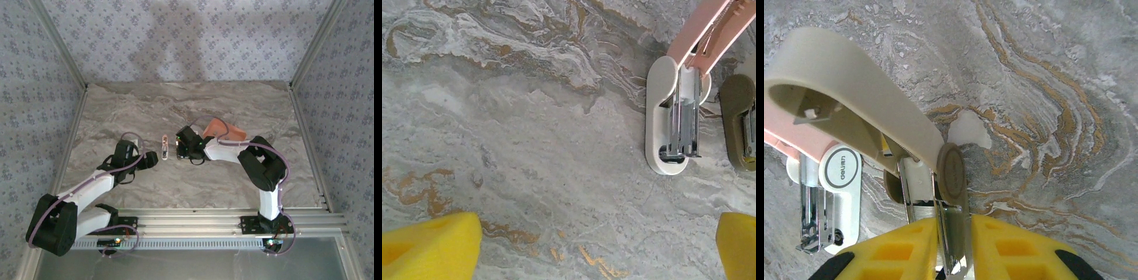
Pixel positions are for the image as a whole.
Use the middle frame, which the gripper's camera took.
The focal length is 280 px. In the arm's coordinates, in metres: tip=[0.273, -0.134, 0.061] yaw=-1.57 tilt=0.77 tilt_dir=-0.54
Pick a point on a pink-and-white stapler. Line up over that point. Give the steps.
Pink-and-white stapler: pixel (674, 119)
Going straight down, the gripper lands at: (554, 213)
Offset right in the image ≈ 0.061 m
Offset up in the image ≈ 0.048 m
Image right, in the arm's axes = (cos(yaw), sin(yaw)) = (cos(-1.57), sin(-1.57)) = (0.001, -1.000)
Image up, in the arm's axes = (-sin(yaw), cos(yaw)) = (1.000, 0.001)
Move = offset right × image right + offset up × image up = 0.061 × (0.001, -1.000) + 0.048 × (1.000, 0.001) = (0.048, -0.061) m
Goal = tip + move = (0.273, -0.134) + (0.048, -0.061) = (0.321, -0.195) m
Distance to move = √(0.048² + (-0.061)²) = 0.078 m
Lined up before moving (within 0.02 m)? 0.078 ≥ 0.02, so no
